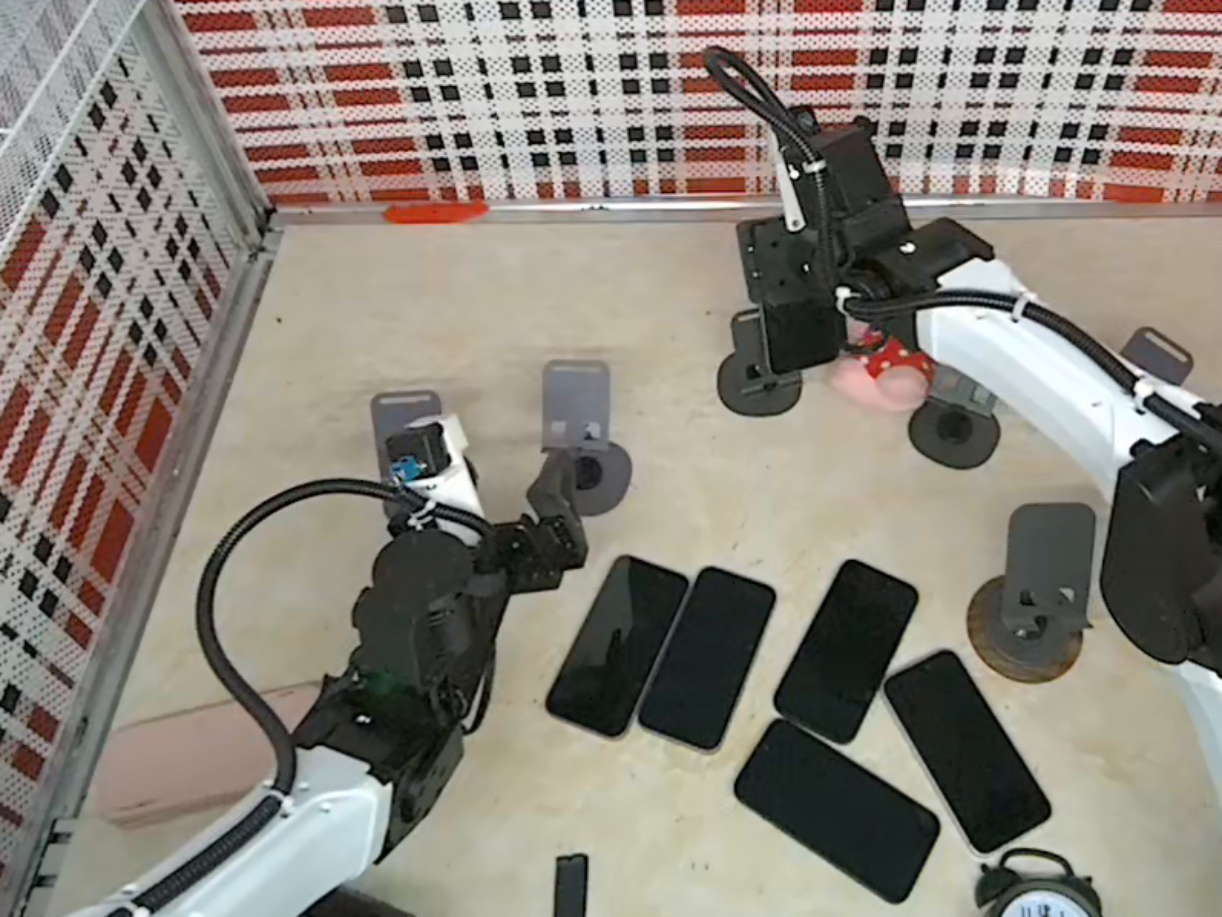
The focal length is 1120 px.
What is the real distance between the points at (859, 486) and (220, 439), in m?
0.603
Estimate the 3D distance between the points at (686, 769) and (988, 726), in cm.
23.5
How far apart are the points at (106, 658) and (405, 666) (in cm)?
49.7
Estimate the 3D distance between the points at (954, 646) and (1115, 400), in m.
0.382
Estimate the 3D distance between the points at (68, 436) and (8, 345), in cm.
11.1
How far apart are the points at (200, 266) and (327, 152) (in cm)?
17.8
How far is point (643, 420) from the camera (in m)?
1.061
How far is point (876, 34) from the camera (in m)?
1.129
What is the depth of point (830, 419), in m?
1.059
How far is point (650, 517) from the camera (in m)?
0.998
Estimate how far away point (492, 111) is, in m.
1.198
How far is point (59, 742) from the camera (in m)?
0.917
